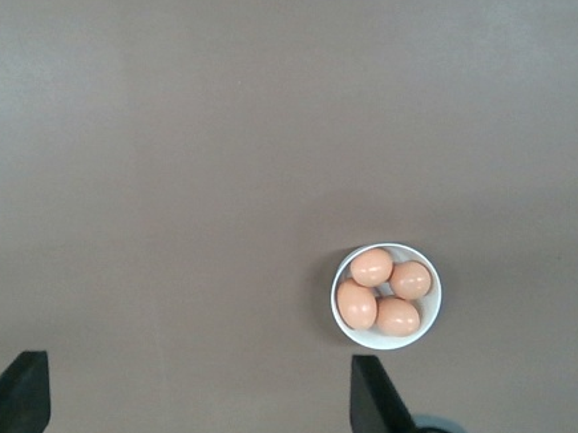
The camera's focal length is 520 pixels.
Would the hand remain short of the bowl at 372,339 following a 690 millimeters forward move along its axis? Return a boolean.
false
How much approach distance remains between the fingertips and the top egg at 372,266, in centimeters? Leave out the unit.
37.4
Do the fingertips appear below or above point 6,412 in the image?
above
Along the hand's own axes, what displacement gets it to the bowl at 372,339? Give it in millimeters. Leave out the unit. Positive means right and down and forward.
(160, 159, 375)
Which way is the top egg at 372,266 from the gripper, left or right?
right
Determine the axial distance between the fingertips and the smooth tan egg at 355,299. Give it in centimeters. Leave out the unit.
37.6
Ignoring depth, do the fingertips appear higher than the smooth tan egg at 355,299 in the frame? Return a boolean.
false
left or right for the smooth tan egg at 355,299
right
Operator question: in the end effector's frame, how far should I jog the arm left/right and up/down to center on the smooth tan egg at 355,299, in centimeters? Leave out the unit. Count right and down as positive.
(14.0, 11.4)
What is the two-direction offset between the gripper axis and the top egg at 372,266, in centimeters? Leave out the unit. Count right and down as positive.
(15.7, 7.7)
